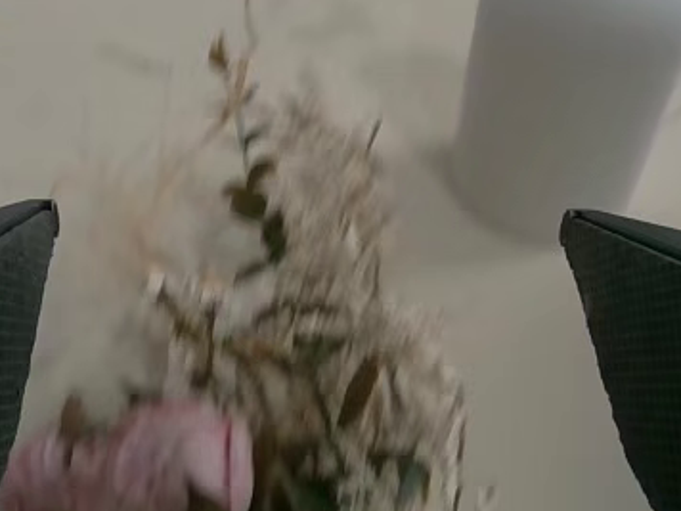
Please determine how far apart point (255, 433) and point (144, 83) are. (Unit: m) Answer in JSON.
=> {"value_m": 0.281}
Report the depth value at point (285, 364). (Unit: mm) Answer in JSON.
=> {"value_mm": 192}
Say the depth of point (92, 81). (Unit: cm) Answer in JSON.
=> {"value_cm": 41.0}
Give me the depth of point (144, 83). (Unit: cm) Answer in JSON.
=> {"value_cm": 40.6}
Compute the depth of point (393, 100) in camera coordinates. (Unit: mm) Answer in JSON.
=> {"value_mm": 389}
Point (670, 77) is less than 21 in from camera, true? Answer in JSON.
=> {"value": true}
